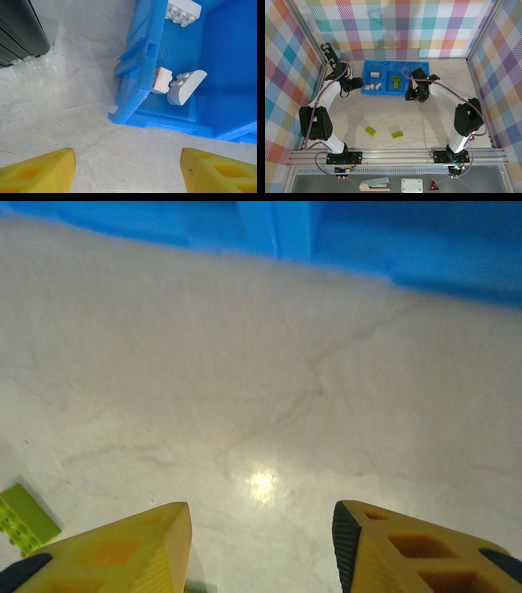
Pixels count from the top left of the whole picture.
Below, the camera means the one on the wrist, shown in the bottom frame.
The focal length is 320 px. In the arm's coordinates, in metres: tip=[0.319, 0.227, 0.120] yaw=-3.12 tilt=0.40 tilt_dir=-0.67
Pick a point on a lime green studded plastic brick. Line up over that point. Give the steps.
Lime green studded plastic brick: at (24, 518)
Where the gripper would land: (316, 421)
Error right in the image ≈ -0.259 m
Error up in the image ≈ -0.108 m
Image right, in the arm's axes = (cos(yaw), sin(yaw)) = (cos(-3.12), sin(-3.12)) = (-1.000, -0.022)
Image up, in the arm's axes = (-sin(yaw), cos(yaw)) = (0.022, -1.000)
Move = error right × image right + error up × image up = -0.259 × (-1.000, -0.022) + (-0.108) × (0.022, -1.000) = (0.257, 0.114) m
Goal = tip + move = (0.319, 0.227) + (0.257, 0.114) = (0.576, 0.341) m
Distance to move = √(0.257² + 0.114²) = 0.281 m
Lined up before moving (within 0.02 m)? 0.281 ≥ 0.02, so no
